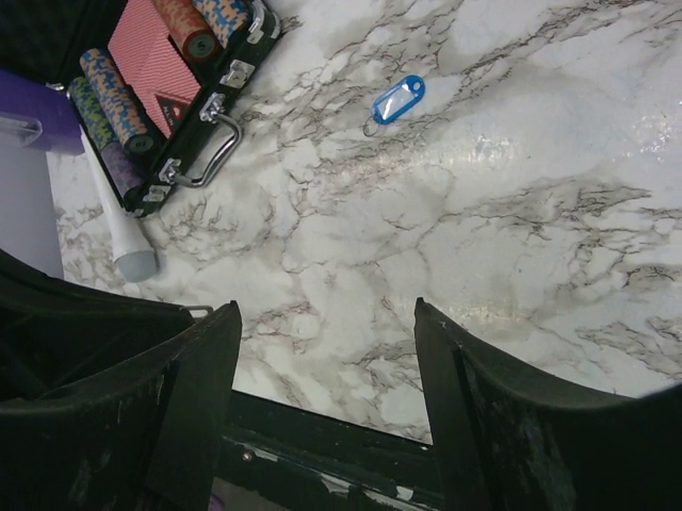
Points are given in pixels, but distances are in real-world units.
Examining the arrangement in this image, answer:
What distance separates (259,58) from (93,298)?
0.895ft

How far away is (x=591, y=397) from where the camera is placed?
0.068 meters

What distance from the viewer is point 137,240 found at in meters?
0.527

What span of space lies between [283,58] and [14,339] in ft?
1.034

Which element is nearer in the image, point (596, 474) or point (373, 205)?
point (596, 474)

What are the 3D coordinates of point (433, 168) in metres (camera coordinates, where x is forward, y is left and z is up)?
(0.328, -0.070, 0.070)

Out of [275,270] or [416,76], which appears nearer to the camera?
[416,76]

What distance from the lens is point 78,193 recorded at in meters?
0.643

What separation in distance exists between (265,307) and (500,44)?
1.059 ft

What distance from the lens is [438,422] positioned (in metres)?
0.115

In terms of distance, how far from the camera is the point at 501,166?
0.983 ft

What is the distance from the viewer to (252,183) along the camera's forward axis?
43.6cm

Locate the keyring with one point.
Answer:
[399, 99]

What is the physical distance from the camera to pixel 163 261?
543mm

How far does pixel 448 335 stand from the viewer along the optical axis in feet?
0.359

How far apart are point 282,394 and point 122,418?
40.6 centimetres

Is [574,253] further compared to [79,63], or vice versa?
[79,63]

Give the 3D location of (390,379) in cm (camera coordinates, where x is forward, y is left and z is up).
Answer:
(37.7, -4.2, -11.0)
